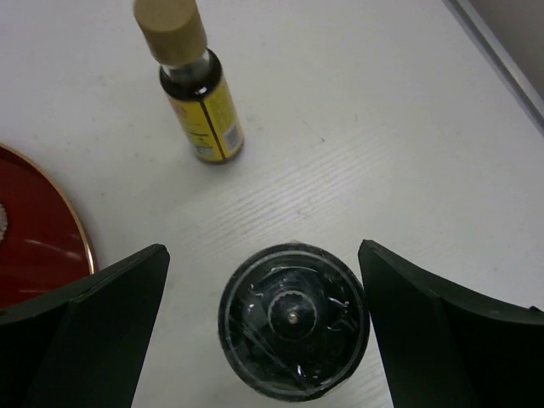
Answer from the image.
Question: Which is more close to camera, the tan-capped bottle @ (191, 93) or the worktop @ (365, 127)?
Answer: Of the tan-capped bottle @ (191, 93) and the worktop @ (365, 127), the one in front from the camera's view is the tan-capped bottle.

Question: Please report how much more distance separates the camera from point (345, 284) than from point (439, 391).
Answer: Compared with point (439, 391), point (345, 284) is farther from the lens by 61 millimetres.

Question: Looking at this photo, what's the depth of point (366, 184)?
Answer: From the viewpoint of this photo, point (366, 184) is 286 millimetres away.

